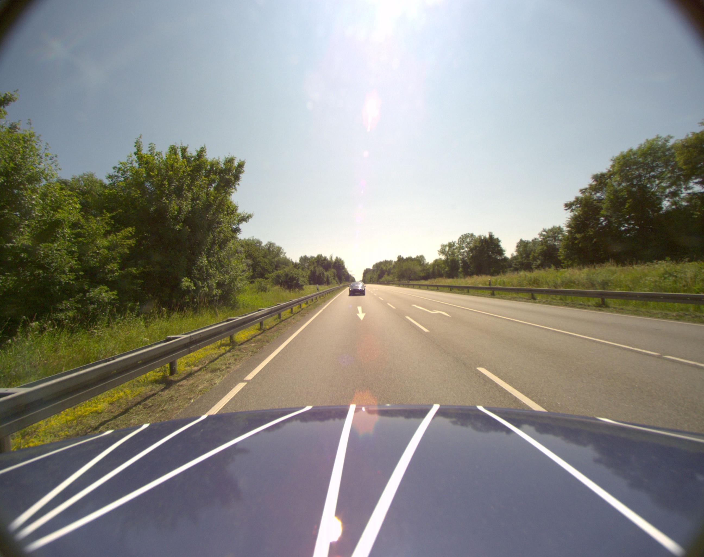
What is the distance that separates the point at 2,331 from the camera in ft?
15.6

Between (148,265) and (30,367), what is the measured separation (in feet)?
15.3

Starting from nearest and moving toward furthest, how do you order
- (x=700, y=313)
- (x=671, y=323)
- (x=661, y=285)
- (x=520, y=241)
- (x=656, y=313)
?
(x=671, y=323), (x=700, y=313), (x=656, y=313), (x=661, y=285), (x=520, y=241)

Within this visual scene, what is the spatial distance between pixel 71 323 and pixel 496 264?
5414 cm

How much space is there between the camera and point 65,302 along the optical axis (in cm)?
646

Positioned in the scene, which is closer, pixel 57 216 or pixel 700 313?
pixel 57 216

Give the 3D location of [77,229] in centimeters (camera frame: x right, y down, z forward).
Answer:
(-740, -138, 663)

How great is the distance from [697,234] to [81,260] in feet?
106

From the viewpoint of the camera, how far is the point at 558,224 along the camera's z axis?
62.2 m

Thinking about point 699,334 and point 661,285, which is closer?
point 699,334

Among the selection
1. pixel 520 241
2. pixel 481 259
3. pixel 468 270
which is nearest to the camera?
pixel 481 259

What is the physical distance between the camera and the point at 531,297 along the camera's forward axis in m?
14.3

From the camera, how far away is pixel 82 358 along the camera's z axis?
16.2 feet

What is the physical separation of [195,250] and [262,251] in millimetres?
55990

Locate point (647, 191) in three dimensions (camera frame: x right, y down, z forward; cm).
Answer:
(2466, -753, 2072)

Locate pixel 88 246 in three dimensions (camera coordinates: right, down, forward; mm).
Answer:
(-6886, -903, 6431)

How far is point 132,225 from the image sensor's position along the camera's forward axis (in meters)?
7.94

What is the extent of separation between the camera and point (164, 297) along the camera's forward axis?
27.8 ft

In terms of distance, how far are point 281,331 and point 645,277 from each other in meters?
17.5

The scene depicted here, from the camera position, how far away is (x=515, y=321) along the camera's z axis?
8.80m

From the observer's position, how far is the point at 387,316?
11056 mm

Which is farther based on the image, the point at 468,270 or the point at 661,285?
the point at 468,270

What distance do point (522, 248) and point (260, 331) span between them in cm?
8704
